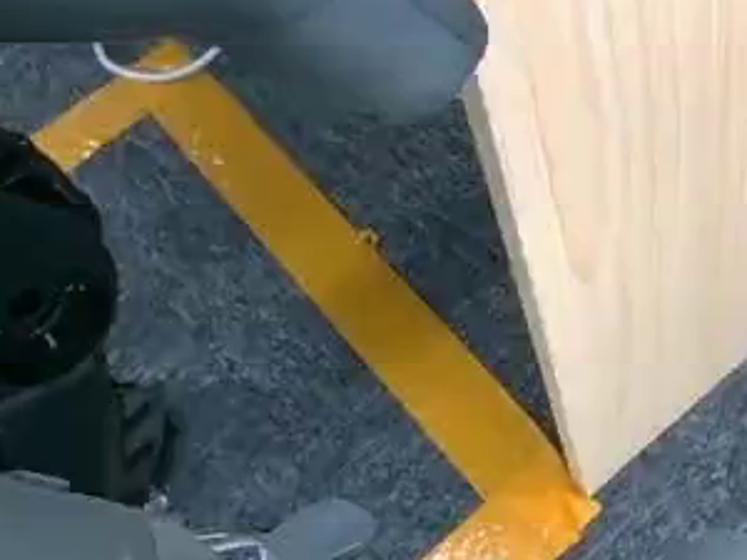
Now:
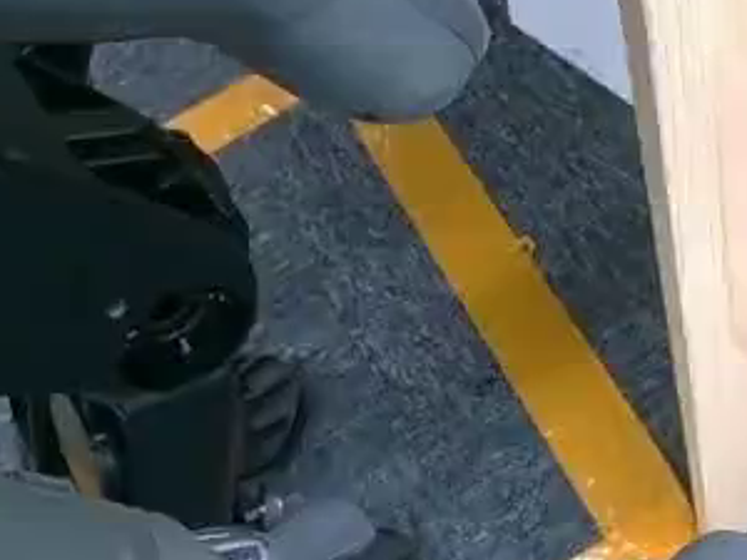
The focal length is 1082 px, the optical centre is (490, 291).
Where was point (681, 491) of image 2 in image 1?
[551, 446]
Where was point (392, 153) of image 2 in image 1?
[222, 167]
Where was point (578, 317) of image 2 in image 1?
[430, 299]
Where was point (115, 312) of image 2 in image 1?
out of view
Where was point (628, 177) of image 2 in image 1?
[458, 161]
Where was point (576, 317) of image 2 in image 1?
[427, 299]
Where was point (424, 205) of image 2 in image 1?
[262, 213]
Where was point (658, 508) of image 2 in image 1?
[533, 467]
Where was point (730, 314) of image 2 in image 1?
[566, 245]
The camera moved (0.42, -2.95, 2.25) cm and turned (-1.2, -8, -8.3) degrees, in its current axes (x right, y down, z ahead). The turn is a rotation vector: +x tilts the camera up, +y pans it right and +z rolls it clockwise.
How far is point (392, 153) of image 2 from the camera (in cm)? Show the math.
Same point in image 1: (222, 167)
Lens distortion: small
Without the rotation = (222, 167) rotated by (1.2, 8, 8.3) degrees = (399, 121)
Shift in y = 121 - 153 = -32 px
Pixels from centre = 121 - 291 = -170 px
Depth = (focal length * move down - pixels from centre * move ahead) / shift = (1082 * (-2.95) - (-170) * 2.25) / (-32) = (-3191.9 - (-382.5)) / (-32) = -2809.4 / (-32) = 87.8 cm
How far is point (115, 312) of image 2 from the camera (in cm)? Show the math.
Same point in image 1: out of view, so can't triangulate
Depth ≈ 34.2 cm
